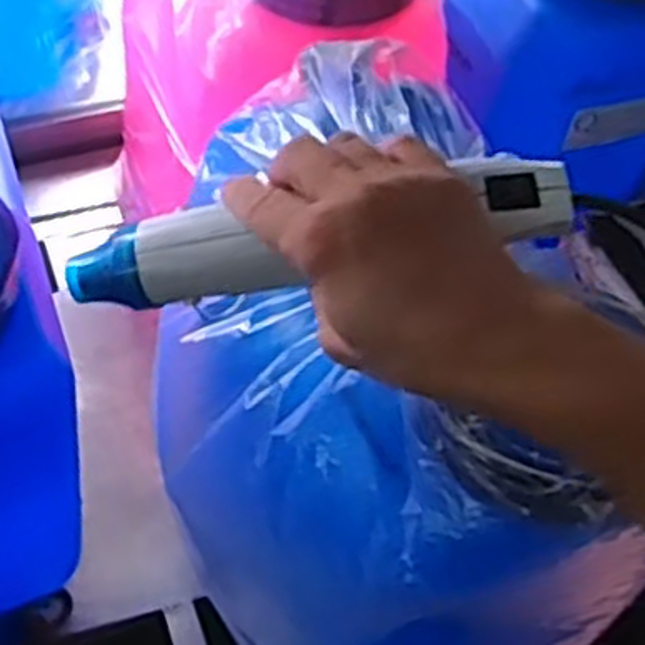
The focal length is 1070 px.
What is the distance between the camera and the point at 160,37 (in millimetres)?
743

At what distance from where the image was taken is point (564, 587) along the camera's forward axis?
49.8 centimetres

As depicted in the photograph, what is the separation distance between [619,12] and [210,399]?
1.282ft

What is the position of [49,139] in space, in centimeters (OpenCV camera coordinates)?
(-28.6, -19.2, 108.7)

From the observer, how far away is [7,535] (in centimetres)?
67.3

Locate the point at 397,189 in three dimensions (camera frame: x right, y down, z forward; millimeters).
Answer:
(27, -50, 407)

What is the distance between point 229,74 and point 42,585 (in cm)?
37.7

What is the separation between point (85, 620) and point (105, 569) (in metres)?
0.045

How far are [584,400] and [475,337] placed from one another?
41mm

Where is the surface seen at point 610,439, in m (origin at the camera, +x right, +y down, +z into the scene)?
(0.096, 0.039, 0.383)

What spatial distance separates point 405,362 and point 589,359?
62 mm

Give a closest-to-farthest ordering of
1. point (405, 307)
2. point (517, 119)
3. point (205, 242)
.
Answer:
point (405, 307)
point (205, 242)
point (517, 119)

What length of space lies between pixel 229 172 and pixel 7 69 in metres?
0.637

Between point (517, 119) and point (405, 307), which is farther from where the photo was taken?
point (517, 119)

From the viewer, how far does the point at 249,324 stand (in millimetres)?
546

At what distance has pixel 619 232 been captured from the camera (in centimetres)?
79.5

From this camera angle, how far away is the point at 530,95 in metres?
0.786

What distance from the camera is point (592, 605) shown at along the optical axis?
1.689 feet

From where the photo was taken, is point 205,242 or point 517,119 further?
point 517,119

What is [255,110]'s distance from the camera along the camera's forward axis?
619 mm

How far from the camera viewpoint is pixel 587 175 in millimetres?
849

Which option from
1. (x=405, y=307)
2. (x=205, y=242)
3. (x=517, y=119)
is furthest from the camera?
(x=517, y=119)
